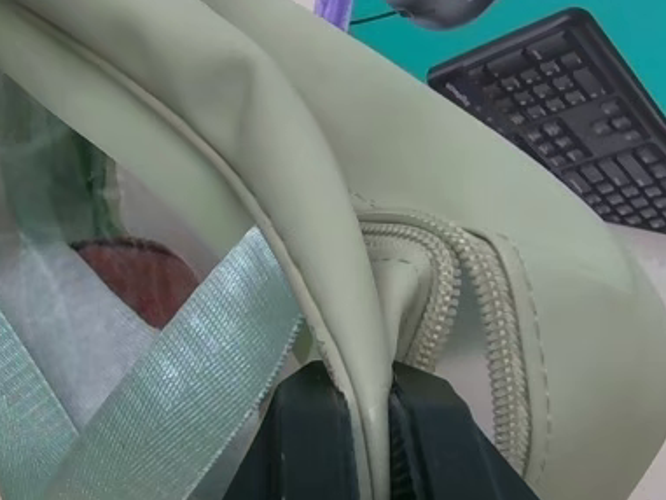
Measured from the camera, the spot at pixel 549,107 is 434mm away.
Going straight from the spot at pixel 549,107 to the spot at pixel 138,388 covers 381mm.
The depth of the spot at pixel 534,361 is 100mm.
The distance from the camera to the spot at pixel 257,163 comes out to 102mm.
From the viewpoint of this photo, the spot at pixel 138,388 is 106mm away.
